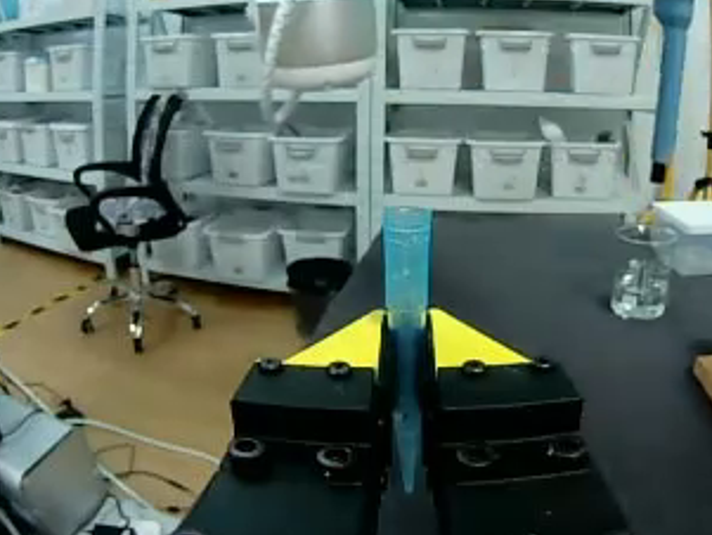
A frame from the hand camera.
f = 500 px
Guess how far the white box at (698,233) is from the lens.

Roughly 49.2 cm from the viewpoint.

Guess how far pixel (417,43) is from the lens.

Approximately 173.1 cm.

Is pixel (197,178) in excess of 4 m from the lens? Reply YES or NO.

NO

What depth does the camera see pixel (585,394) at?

34.3 cm from the camera.

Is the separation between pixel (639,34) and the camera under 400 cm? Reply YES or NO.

YES

